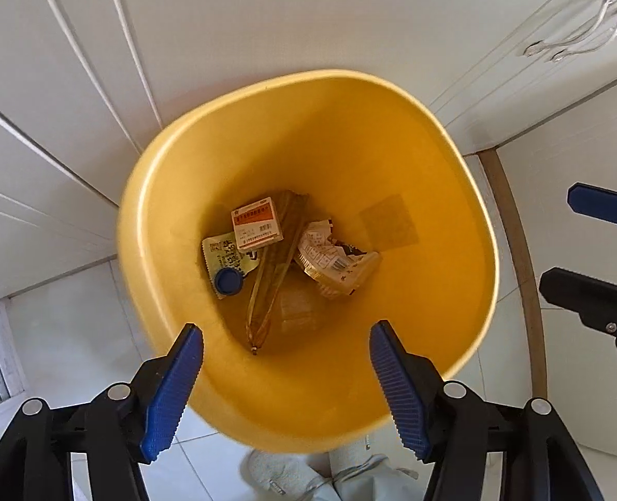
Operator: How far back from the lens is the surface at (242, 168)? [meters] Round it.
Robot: ~0.27 m
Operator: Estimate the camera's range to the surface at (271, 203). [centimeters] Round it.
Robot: ~34 cm
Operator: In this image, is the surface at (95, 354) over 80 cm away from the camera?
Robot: no
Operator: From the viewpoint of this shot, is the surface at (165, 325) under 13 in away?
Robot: yes
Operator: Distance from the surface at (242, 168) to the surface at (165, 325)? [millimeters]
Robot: ~170 mm
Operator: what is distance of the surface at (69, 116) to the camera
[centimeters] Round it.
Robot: ~13 cm
